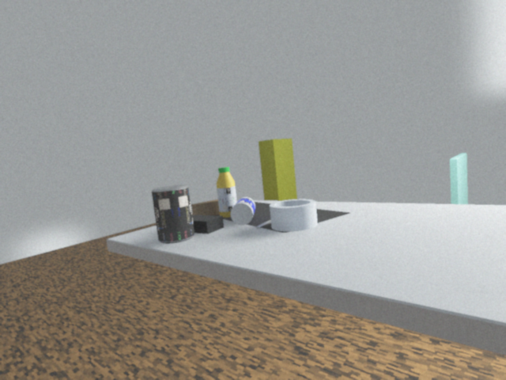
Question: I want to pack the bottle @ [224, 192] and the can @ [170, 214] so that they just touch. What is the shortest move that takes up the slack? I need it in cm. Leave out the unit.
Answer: 16.1

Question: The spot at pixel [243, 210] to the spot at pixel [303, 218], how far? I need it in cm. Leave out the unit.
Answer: 15.5

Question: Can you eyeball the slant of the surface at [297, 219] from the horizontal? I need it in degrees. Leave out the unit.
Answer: 90

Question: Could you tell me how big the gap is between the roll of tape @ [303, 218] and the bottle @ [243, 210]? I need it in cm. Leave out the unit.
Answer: 5.2

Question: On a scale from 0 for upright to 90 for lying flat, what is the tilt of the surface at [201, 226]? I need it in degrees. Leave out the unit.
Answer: 0

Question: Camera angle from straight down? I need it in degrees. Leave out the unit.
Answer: 84

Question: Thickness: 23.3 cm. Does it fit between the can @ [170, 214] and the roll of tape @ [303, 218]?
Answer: no

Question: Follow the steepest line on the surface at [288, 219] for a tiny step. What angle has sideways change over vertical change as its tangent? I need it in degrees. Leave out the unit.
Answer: 0

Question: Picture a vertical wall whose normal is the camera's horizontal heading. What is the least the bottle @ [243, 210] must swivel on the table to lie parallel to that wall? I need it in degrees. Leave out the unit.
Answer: 86

